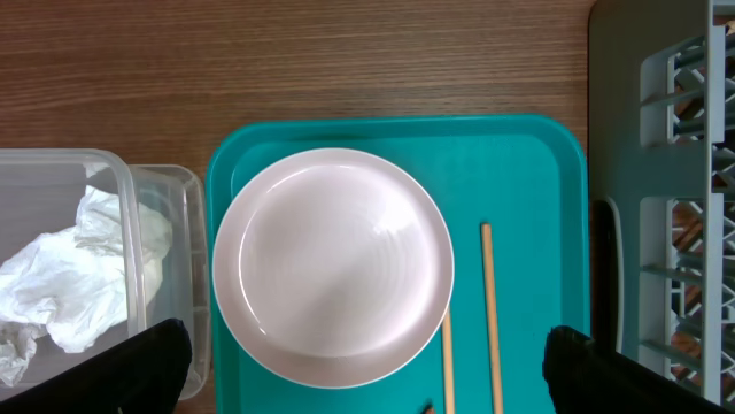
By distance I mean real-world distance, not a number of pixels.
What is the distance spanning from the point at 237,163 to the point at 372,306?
0.525 feet

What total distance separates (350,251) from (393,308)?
0.06 meters

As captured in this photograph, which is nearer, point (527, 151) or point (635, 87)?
point (635, 87)

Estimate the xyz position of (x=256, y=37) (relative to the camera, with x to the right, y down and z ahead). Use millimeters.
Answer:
(-93, -140, 306)

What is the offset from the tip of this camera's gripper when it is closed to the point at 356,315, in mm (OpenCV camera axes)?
(-9, 54, 211)

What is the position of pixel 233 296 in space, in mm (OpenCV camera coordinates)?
(-108, 70, 297)

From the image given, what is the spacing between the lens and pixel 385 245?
1.002 ft

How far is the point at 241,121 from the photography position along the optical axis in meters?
0.31

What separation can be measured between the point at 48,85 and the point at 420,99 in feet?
1.00

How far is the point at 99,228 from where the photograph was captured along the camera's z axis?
0.899ft

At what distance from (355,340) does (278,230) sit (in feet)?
0.36

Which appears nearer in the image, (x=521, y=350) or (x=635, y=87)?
(x=635, y=87)

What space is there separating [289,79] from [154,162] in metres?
0.13

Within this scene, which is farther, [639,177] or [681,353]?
[639,177]

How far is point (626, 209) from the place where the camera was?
0.27 metres

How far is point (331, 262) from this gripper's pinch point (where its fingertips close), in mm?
212

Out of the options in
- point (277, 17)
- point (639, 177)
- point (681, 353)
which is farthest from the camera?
point (277, 17)

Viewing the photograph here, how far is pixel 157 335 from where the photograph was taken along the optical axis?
0.08 meters

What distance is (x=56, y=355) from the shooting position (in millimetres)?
297

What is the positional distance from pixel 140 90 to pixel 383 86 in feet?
0.65

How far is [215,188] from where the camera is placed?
0.29m

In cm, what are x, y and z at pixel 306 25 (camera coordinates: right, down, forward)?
(-5.2, -15.0, 30.6)

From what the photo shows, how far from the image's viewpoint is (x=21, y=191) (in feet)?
0.98

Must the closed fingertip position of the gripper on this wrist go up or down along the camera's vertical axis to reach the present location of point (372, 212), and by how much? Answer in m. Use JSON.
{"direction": "up", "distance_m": 0.030}

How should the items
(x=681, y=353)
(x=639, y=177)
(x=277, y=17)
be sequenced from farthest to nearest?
(x=277, y=17)
(x=639, y=177)
(x=681, y=353)

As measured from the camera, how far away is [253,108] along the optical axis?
0.31 m

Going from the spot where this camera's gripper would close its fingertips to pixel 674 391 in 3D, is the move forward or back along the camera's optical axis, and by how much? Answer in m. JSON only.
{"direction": "back", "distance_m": 0.033}
